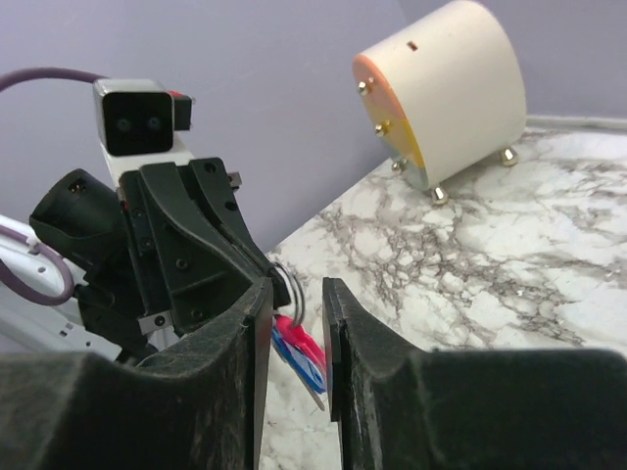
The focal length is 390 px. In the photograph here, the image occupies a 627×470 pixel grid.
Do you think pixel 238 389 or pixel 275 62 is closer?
pixel 238 389

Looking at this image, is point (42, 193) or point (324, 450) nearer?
point (324, 450)

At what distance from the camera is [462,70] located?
0.509m

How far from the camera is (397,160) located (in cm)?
70.3

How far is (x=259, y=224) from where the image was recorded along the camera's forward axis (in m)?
0.826

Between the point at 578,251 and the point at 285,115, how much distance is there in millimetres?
557

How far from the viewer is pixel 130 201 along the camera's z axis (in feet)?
0.737

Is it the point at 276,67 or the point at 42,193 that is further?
the point at 276,67

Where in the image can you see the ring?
(294, 292)

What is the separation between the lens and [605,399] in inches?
1.29

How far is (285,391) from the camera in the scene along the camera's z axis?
50.2 cm

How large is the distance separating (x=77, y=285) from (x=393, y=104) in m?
0.430

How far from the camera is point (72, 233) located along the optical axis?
0.276 metres

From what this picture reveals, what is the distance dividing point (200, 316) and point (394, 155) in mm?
556

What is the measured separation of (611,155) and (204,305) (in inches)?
23.05

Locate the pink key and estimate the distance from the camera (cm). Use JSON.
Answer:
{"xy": [306, 340], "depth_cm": 16.3}

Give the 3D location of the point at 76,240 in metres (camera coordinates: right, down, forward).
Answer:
(-0.171, 0.003, 0.274)

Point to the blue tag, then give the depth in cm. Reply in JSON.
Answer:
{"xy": [296, 358], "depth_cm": 16.8}

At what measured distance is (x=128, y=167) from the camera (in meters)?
0.241

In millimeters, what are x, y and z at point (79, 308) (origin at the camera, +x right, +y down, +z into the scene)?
(-207, 63, 335)
